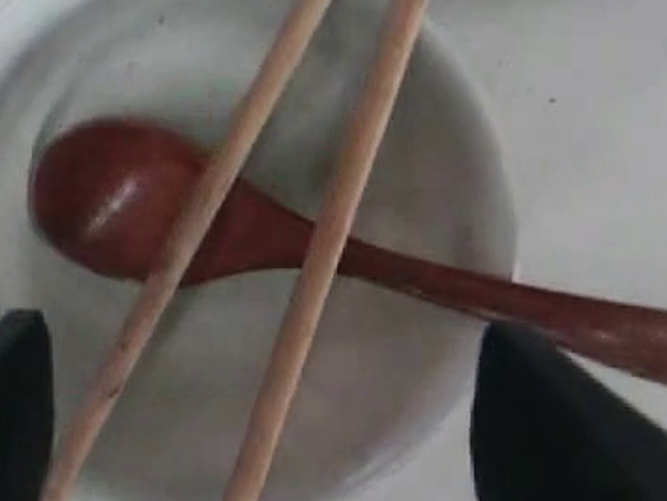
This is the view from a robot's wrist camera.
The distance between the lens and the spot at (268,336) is 0.247 m.
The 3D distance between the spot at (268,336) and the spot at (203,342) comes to 0.017 m.
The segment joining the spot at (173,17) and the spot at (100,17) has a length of 0.021 m.
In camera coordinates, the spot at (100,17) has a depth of 0.197 m.
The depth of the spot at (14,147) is 0.209 m.
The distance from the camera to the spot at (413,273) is 0.203 m.
